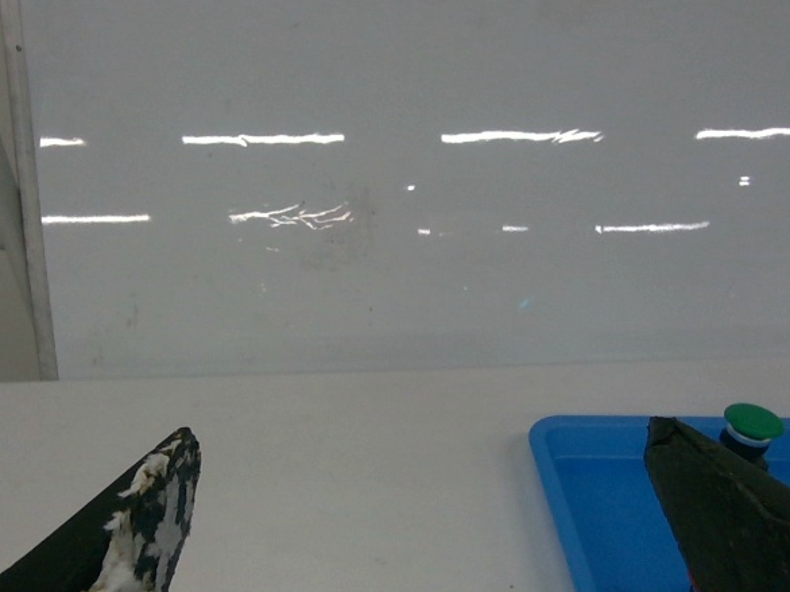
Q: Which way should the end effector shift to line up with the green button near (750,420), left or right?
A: right
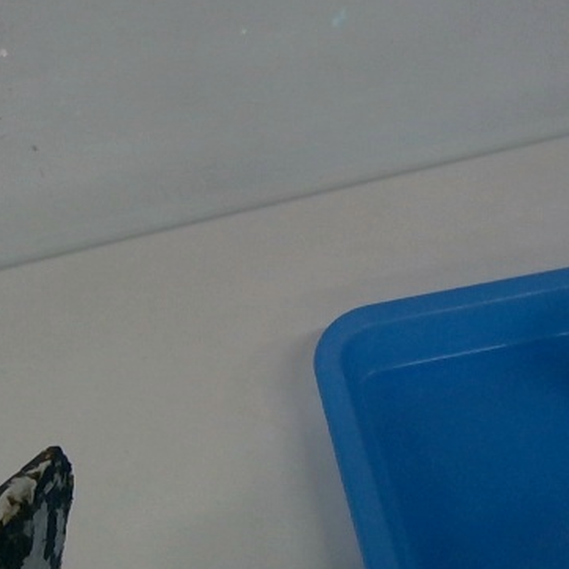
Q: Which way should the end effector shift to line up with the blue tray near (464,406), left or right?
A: right
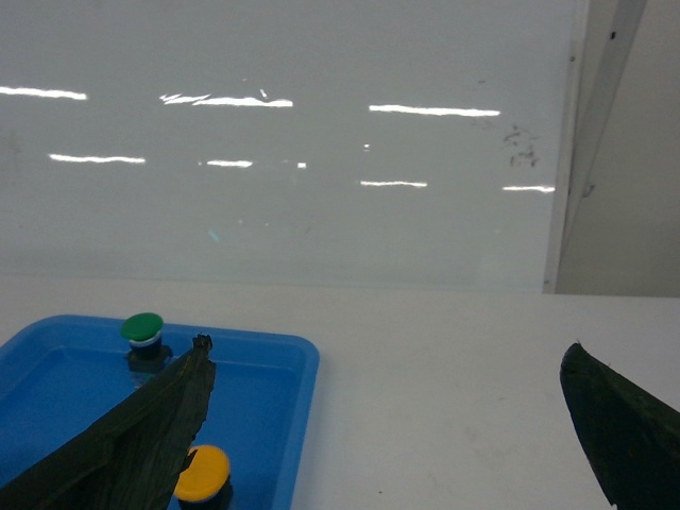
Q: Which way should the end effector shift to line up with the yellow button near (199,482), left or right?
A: left
